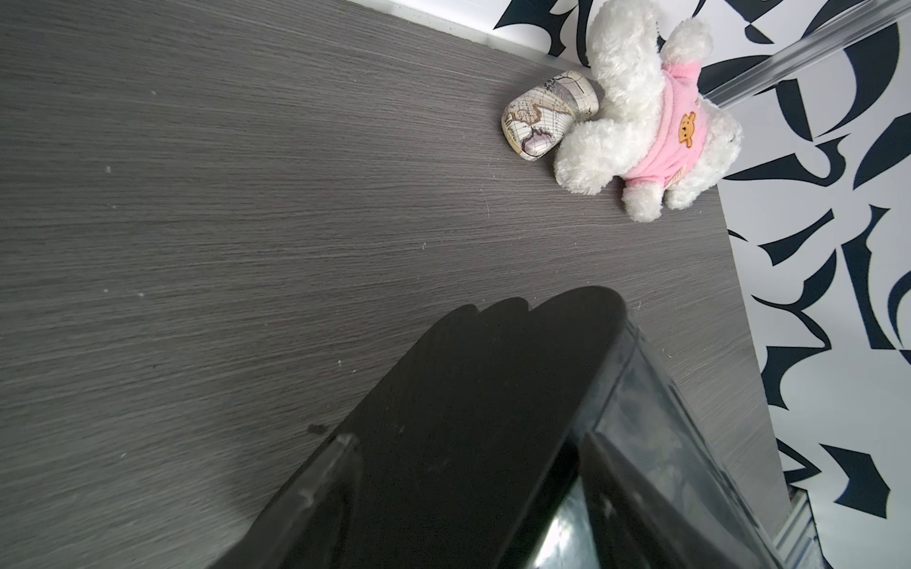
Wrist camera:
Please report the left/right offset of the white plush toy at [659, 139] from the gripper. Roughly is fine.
right 24 cm
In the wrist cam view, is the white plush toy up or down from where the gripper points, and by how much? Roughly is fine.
up 5 cm
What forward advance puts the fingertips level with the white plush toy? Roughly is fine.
roughly 35 cm
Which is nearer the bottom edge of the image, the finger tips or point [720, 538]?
point [720, 538]
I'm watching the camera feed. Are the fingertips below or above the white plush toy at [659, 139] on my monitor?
below
